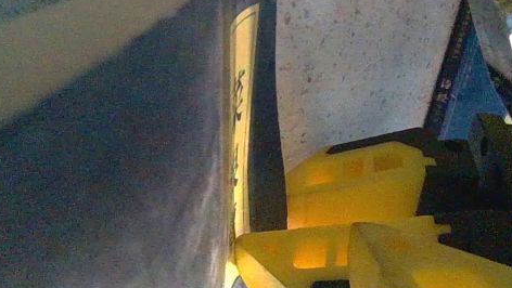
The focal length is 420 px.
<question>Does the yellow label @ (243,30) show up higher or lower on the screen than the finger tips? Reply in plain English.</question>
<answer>The yellow label @ (243,30) is higher in the image.</answer>
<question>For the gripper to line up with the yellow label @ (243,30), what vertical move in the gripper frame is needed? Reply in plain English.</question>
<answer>The end-effector-frame vertical offset from the gripper line to the yellow label comes out to 0.030 meters up.</answer>
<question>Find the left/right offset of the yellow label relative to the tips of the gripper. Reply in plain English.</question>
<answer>The left-right offset of the yellow label with respect to the end effector is 0.008 meters to the left.</answer>
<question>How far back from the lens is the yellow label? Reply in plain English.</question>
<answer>The yellow label lies at roughly 0.128 meters from the camera.</answer>
